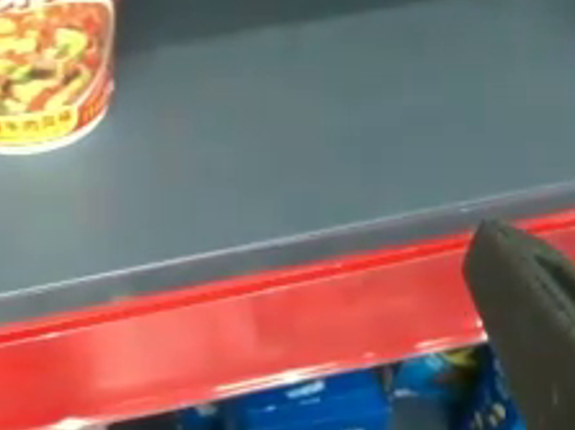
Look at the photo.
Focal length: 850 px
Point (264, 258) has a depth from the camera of 29 cm.
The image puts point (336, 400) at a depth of 57 cm.
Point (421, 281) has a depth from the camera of 30 cm.
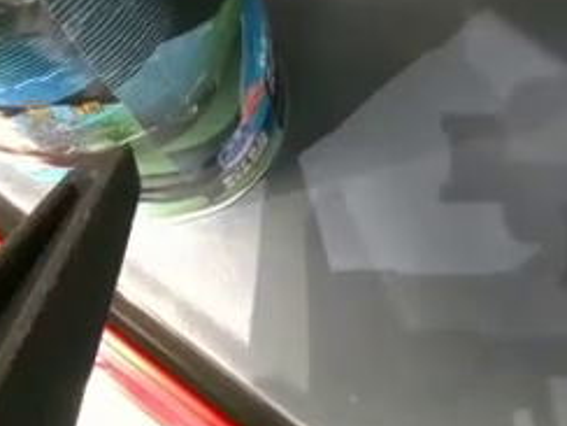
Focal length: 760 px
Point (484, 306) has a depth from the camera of 21 cm.
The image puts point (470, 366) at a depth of 20 cm.
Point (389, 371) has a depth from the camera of 21 cm.
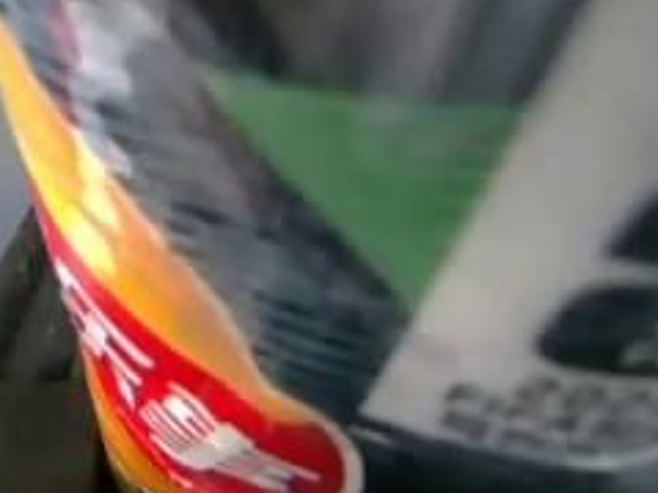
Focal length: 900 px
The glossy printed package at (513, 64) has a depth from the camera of 4 cm.
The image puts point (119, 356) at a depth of 6 cm.
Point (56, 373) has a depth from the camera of 8 cm.
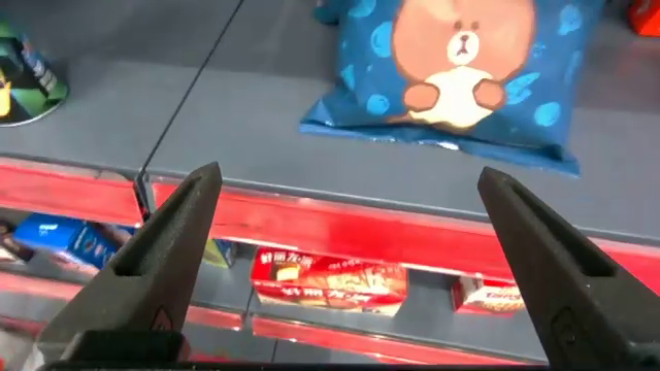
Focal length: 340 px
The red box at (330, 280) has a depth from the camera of 52 cm.
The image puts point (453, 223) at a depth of 23 cm.
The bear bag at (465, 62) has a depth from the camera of 21 cm.
